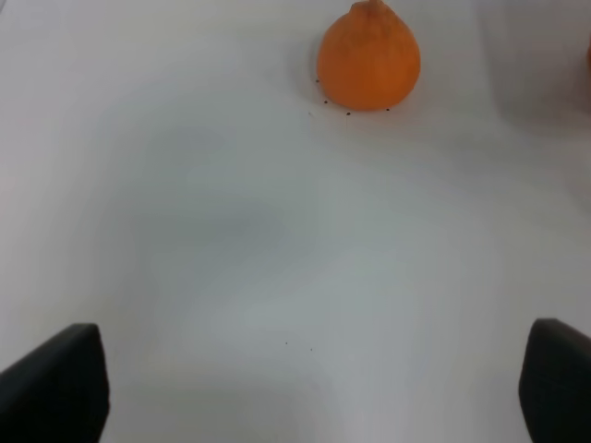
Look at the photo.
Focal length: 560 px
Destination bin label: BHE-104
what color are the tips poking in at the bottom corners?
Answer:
They're black.
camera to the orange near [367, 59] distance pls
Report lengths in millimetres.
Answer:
Roughly 418 mm.
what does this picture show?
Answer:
A round orange fruit with a knobby top sits on a pale tabletop, with two black gripper tips at the bottom corners.
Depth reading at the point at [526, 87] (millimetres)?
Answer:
Roughly 481 mm.
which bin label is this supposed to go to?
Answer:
Bin BHE-104
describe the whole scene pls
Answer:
A pale, mostly empty surface has a single whole orange fruit near the top, with a few tiny dark specks scattered about. Two dark gripper tips come in at the bottom left and bottom right corners. There's a soft shadow at the upper right and a sliver of something reddish cut off at the right edge.
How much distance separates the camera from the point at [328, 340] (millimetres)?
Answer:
Roughly 366 mm.
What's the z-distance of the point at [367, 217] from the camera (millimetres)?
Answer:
Roughly 416 mm.
